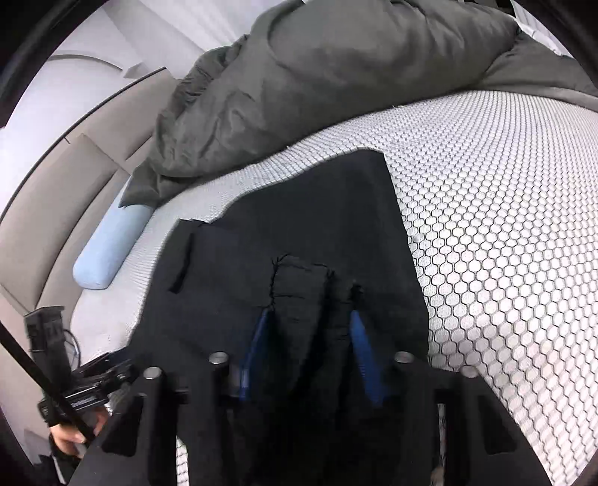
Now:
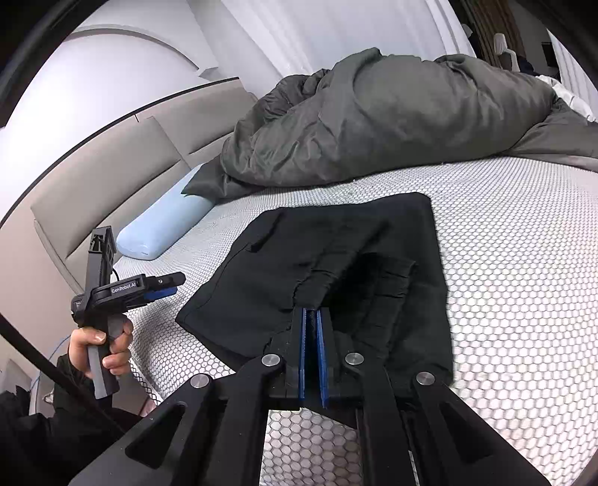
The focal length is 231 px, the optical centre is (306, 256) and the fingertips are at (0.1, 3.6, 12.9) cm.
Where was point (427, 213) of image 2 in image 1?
[379, 177]
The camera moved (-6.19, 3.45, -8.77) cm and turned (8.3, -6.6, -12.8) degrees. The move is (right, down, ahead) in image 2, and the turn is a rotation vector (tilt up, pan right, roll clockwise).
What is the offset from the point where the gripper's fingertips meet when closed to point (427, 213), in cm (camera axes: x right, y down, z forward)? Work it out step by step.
Same point in image 1: (379, 177)
Lens distortion: too large to triangulate
Depth by eye ≈ 28.2 cm
Right of the camera ≈ 16.7 cm
Down from the camera ≈ -5.9 cm
From the fingertips = (right, down, depth) - fingertips = (16.7, -5.9, 28.2) - (0.1, 3.6, 12.9) = (16.6, -9.5, 15.3) cm
Between the fingers? no
